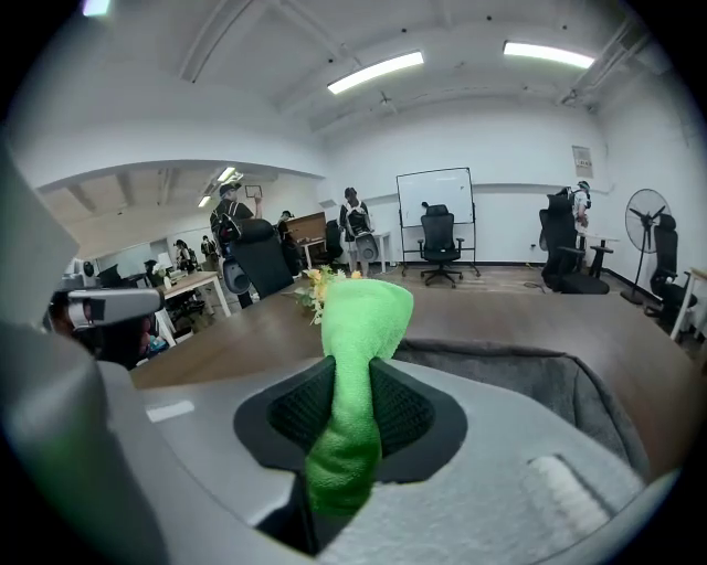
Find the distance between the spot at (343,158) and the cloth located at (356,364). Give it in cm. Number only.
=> 385
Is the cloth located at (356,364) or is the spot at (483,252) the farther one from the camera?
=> spot at (483,252)
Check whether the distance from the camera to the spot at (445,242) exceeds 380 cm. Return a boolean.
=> False
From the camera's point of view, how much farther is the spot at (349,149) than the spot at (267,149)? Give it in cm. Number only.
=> 90
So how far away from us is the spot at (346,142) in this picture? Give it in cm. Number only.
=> 288
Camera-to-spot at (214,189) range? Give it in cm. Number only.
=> 346
